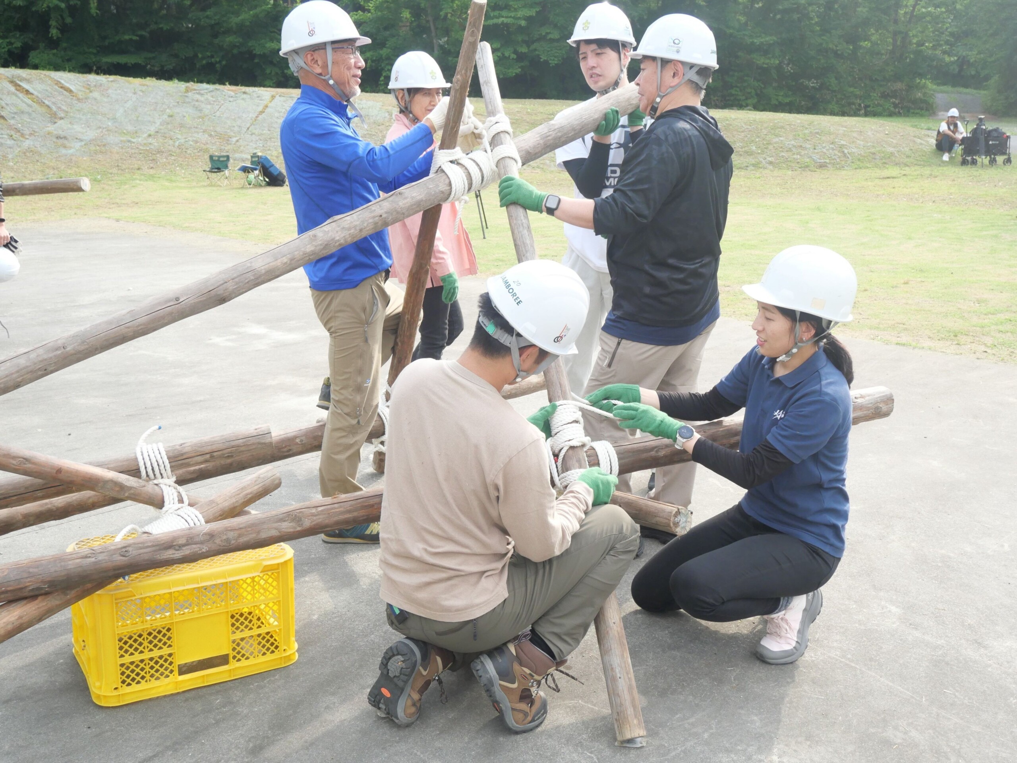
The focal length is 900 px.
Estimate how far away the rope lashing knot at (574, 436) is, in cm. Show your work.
Edges: (565, 400), (565, 488)
Actual span ≈ 34.5 cm
Span in the image = 488 − 400 = 88 px
Distance from the camera = focal length × actual span / span in the image = 900 × 34.5 / 88 = 352.8 cm
